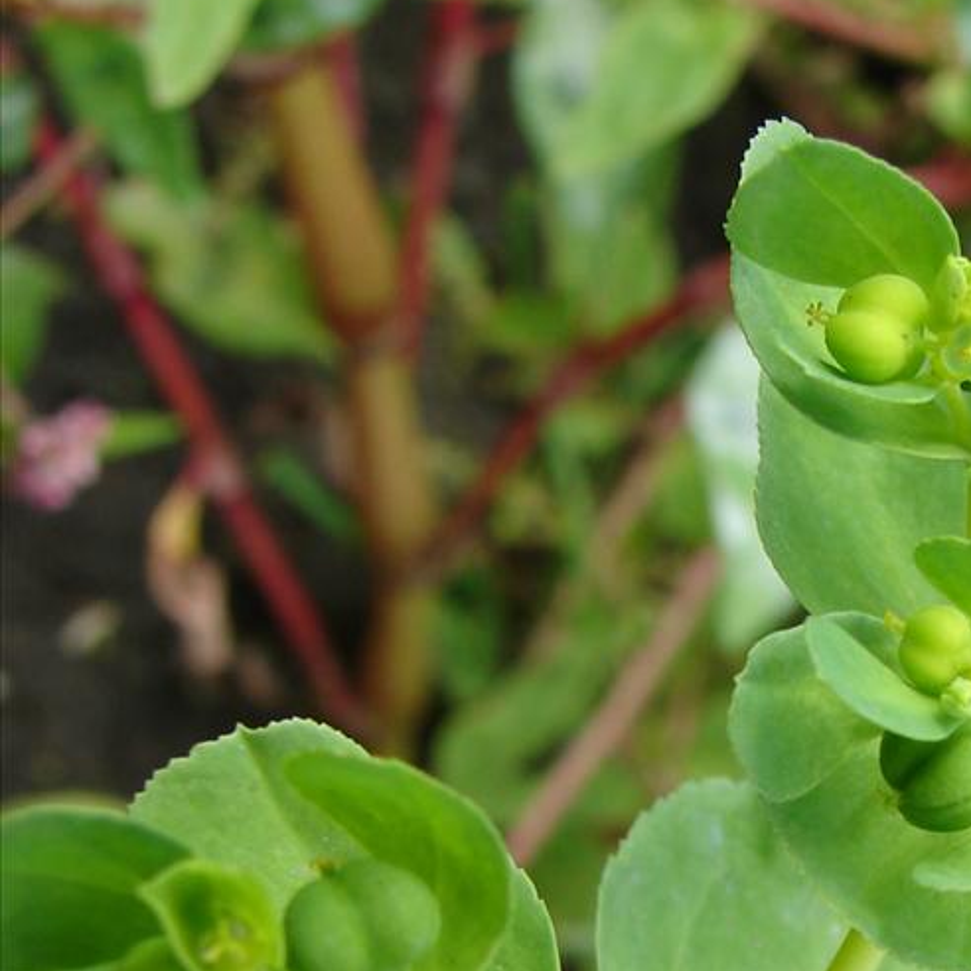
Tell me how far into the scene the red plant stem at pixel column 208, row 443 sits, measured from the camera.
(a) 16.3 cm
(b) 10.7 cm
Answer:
(a)
